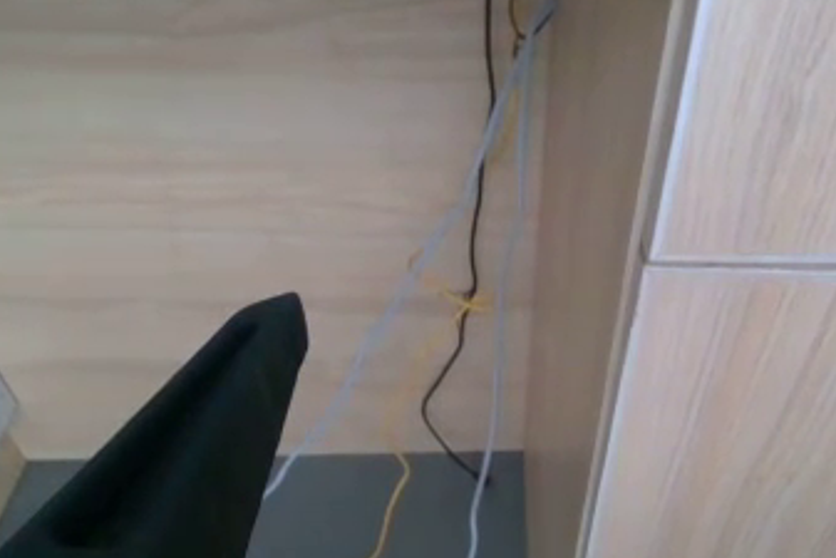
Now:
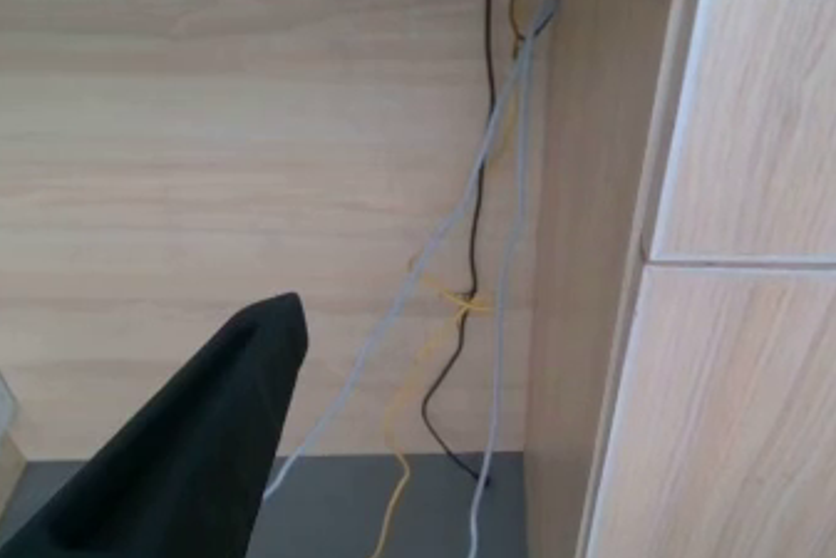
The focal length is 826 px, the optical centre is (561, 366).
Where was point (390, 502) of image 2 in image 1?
[390, 501]
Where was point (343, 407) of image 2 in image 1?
[343, 407]
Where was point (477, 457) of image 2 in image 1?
[477, 456]
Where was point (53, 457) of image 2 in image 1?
[53, 456]
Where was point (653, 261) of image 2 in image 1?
[653, 261]
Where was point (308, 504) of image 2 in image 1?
[308, 504]
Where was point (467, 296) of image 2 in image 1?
[467, 295]
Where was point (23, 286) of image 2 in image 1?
[23, 285]
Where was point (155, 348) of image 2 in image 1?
[154, 347]
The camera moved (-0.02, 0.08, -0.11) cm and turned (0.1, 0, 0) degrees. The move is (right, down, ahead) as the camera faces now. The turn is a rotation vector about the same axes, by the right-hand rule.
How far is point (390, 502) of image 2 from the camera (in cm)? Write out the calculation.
Same point in image 1: (390, 501)
Lens distortion: small
With the camera's turn undone = (390, 501) rotated by (-0.1, 0, 0) degrees = (390, 502)
Parallax in x = 390 - 390 = 0 px, too small to triangulate
Depth ≈ 115.5 cm
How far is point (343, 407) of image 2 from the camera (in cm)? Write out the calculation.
Same point in image 1: (343, 407)
Lens distortion: small
With the camera's turn undone = (343, 407) rotated by (-0.1, 0, 0) degrees = (343, 408)
Parallax in y = 408 - 407 = 1 px, too small to triangulate
Depth ≈ 112.5 cm
